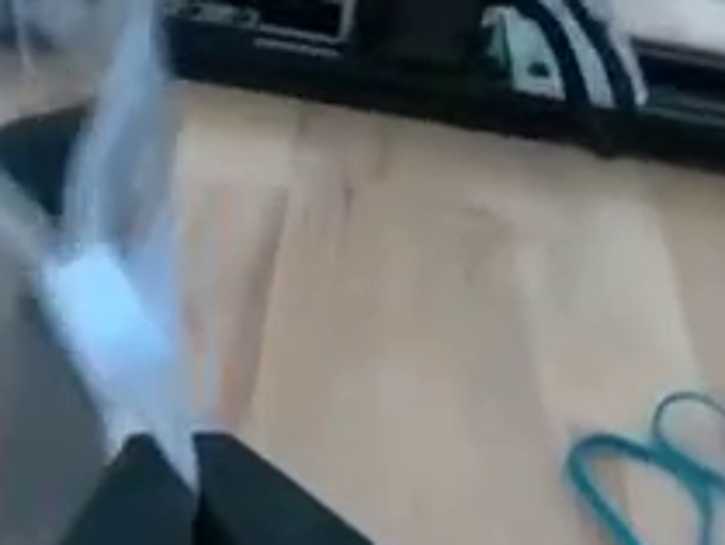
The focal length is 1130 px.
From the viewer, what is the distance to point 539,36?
471 millimetres

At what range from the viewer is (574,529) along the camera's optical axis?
0.307 metres

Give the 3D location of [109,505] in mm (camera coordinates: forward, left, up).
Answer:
(85, 20, -18)

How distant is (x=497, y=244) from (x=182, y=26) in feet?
0.504

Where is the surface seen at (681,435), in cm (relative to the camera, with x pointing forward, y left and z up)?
(34.6, -8.7, -4.7)

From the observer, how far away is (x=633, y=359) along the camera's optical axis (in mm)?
370

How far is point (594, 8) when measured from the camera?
1.567 feet

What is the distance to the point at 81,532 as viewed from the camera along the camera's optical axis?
7.9 centimetres

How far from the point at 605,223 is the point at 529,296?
61mm

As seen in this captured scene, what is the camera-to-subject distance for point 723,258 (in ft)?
1.404

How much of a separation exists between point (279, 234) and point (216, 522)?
0.302 m

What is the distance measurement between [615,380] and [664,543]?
0.206 feet

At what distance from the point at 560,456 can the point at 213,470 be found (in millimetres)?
243

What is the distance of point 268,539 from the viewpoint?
3.24 inches

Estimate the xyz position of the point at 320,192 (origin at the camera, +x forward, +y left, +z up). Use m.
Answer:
(0.412, 0.017, 0.028)

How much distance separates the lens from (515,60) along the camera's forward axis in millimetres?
467

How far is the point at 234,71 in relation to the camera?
456 mm

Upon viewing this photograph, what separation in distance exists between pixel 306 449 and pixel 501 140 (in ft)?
0.658
